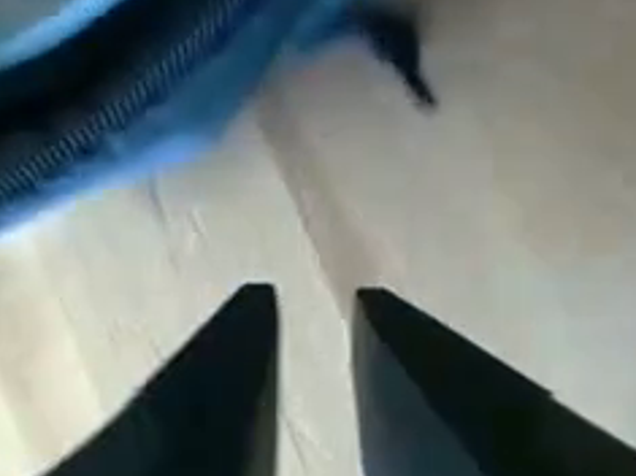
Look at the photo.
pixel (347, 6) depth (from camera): 167 millimeters
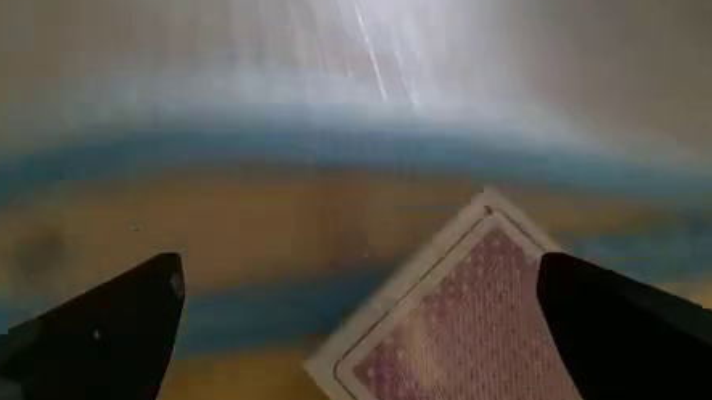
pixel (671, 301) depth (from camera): 85 millimeters
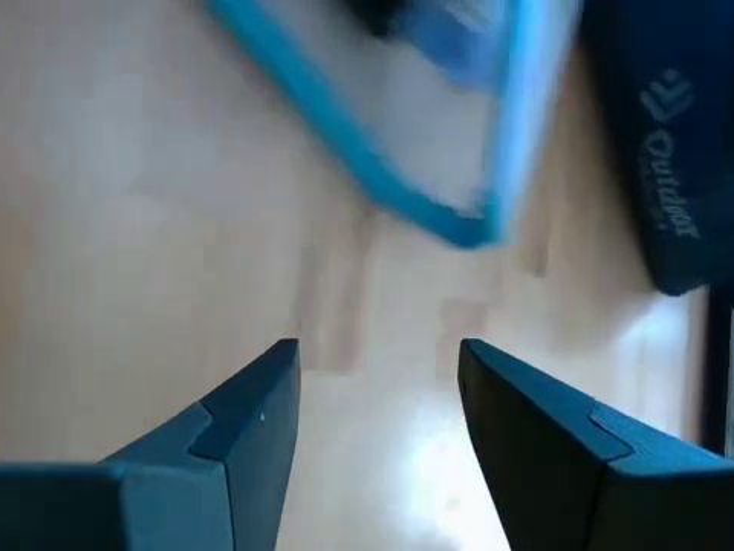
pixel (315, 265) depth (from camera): 156 millimeters
